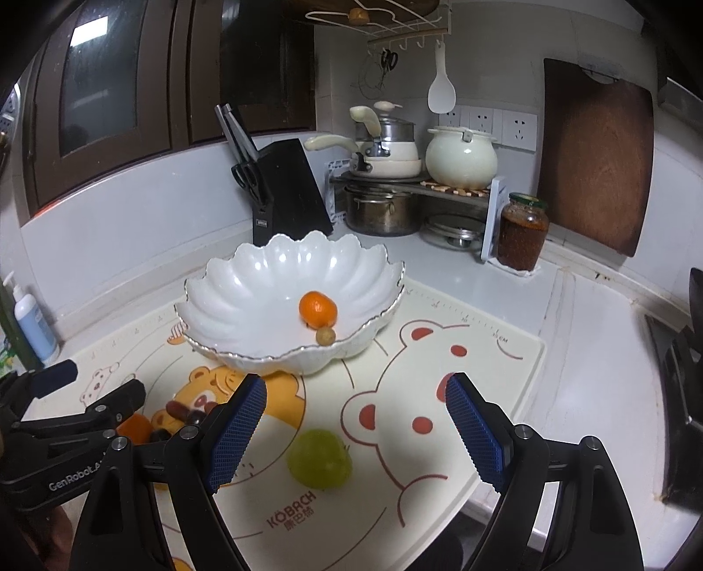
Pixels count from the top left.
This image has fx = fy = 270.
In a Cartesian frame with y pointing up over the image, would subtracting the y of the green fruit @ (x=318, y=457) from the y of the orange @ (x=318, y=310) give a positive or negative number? Positive
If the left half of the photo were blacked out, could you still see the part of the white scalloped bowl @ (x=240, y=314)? No
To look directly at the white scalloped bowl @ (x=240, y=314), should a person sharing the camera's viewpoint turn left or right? Left
